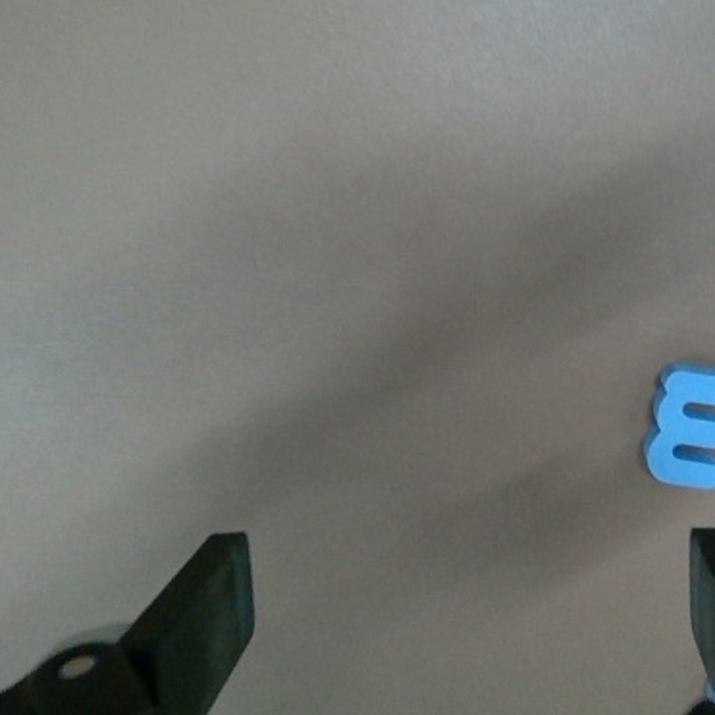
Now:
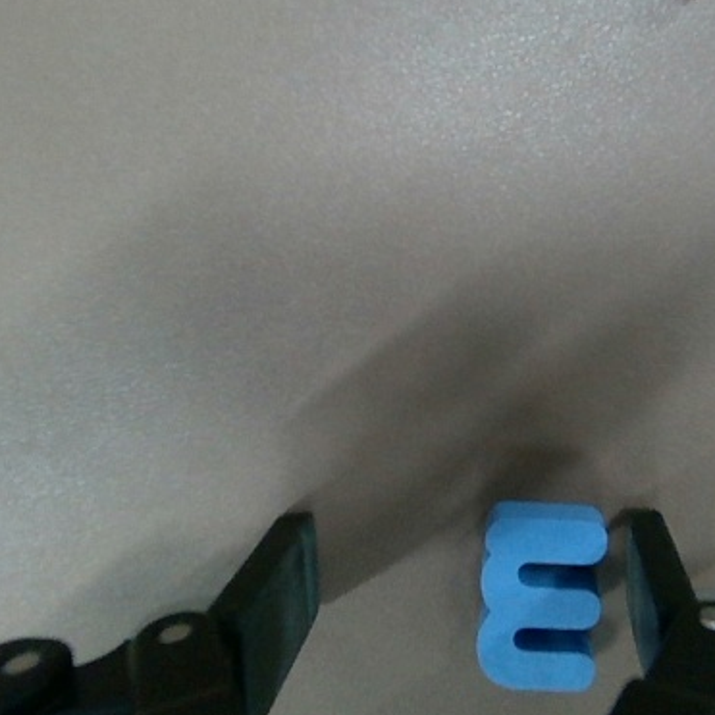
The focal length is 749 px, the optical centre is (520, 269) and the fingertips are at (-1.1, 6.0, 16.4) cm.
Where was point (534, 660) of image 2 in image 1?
[684, 466]
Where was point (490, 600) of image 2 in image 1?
[661, 423]
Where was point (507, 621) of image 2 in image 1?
[670, 438]
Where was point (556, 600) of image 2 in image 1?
[704, 428]
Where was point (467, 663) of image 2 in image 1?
[635, 465]
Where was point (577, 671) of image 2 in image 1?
[710, 476]
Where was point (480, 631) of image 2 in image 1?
[652, 443]
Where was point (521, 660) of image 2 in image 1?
[675, 464]
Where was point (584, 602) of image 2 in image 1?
out of view
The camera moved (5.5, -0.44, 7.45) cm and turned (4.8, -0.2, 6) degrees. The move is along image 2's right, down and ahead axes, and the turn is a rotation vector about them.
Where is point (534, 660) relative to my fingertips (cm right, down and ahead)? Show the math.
In image 1: (684, 466)
Lens distortion: small
With the camera's turn undone = (684, 466) rotated by (-4.8, 0.2, -6) degrees = (714, 516)
Disparity in x = 714 - 534 = 180 px
Pixels from centre = 714 - 520 = 194 px
Depth = (focal length * move right - pixels from centre * move ahead) / disparity = (749 * 5.5 - 194 * 7.45) / 180 = (4119.5 - 1445.3) / 180 = 2674.2 / 180 = 14.9 cm
Right of the camera = (x - centre x) * depth / focal length = (534 - 520) * 14.9 / 749 = 0.3 cm
Down from the camera = (y - centre y) * depth / focal length = (660 - 269) * 14.9 / 749 = 7.8 cm
Offset = (right, down, depth) - fingertips = (0.3, 7.8, 14.9) - (-1.1, 6.0, 16.4) = (1.4, 1.8, -1.5) cm
Would closing now pinch that exact spot? maybe
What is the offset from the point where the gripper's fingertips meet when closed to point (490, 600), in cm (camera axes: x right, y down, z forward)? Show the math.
In image 1: (661, 423)
Lens distortion: small
With the camera's turn undone = (661, 423) rotated by (-4.8, 0.2, -6) degrees = (686, 474)
Disparity in x = 686 - 490 = 196 px
Pixels from centre = 686 - 520 = 166 px
Depth = (focal length * move right - pixels from centre * move ahead) / disparity = (749 * 5.5 - 166 * 7.45) / 196 = (4119.5 - 1236.7) / 196 = 2882.8 / 196 = 14.7 cm
Right of the camera = (x - centre x) * depth / focal length = (490 - 520) * 14.7 / 749 = -0.6 cm
Down from the camera = (y - centre y) * depth / focal length = (600 - 269) * 14.7 / 749 = 6.5 cm
Offset = (right, down, depth) - fingertips = (-0.6, 6.5, 14.7) - (-1.1, 6.0, 16.4) = (0.5, 0.5, -1.7) cm
Would closing now pinch that exact spot? yes
